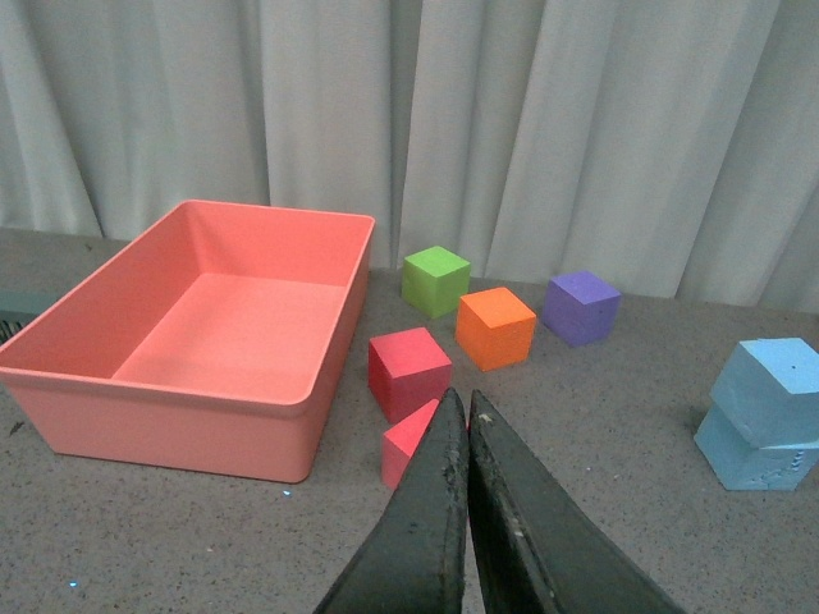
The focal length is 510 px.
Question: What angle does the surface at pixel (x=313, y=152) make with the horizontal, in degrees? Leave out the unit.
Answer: 89

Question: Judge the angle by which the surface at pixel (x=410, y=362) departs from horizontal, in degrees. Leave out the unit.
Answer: 1

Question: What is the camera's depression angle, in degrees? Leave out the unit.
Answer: 32

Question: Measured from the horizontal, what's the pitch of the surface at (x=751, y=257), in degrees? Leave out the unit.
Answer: 89

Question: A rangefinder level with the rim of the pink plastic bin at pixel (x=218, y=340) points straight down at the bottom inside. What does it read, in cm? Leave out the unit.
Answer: 10.0

